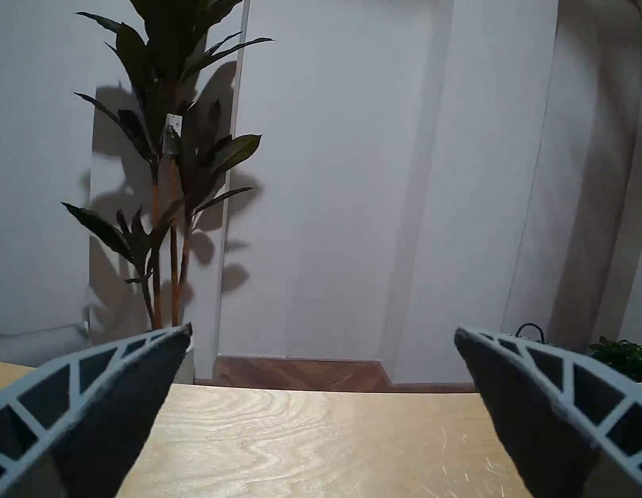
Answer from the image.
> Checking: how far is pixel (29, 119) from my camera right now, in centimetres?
142.0 centimetres.
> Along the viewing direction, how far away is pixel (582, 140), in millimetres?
1806 millimetres.
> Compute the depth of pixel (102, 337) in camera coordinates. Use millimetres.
1517 millimetres.
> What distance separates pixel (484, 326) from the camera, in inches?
68.9 inches.
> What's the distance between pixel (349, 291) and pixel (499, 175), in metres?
0.844 metres.
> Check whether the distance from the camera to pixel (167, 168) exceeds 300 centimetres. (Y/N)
N.
